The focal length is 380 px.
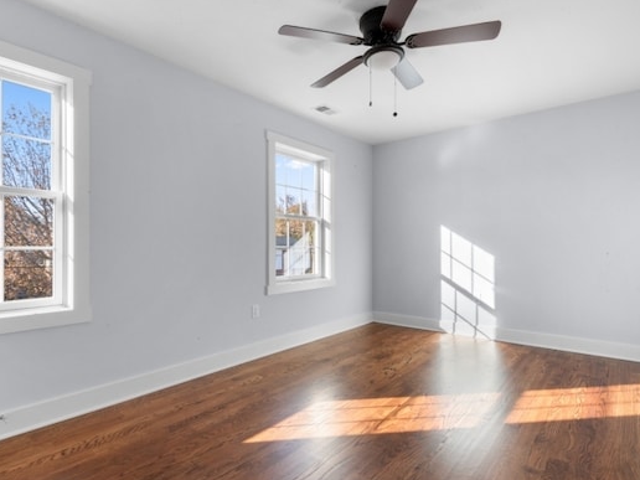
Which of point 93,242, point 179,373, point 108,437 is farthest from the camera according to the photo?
point 179,373

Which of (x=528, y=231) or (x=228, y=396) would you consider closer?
(x=228, y=396)

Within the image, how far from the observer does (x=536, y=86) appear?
3660mm

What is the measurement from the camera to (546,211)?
4.29 meters

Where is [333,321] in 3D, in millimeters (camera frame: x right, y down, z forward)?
(164, 1051, 4919)

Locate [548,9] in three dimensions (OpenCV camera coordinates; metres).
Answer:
(1.46, -1.48, 2.48)

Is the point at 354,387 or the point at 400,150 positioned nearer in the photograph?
the point at 354,387

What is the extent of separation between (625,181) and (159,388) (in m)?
4.74

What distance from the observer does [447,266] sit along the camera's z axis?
4998 millimetres

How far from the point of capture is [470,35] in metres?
2.18

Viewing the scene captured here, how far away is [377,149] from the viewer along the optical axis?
5.70 metres

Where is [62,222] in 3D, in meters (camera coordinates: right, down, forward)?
(-1.75, -0.12, 2.57)

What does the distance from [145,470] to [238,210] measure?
7.65 feet

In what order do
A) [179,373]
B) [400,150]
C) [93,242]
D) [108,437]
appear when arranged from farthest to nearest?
[400,150]
[179,373]
[93,242]
[108,437]

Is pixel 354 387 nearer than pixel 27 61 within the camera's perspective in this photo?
No

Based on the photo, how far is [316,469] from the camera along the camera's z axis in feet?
6.33

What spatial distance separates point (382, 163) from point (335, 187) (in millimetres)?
1019

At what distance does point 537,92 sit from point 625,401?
9.19 ft

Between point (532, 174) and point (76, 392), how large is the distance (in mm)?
4783

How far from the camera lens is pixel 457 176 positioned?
4.95 meters

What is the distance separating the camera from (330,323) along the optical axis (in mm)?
4871

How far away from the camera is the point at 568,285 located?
4.16 metres

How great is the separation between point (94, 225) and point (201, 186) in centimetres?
97
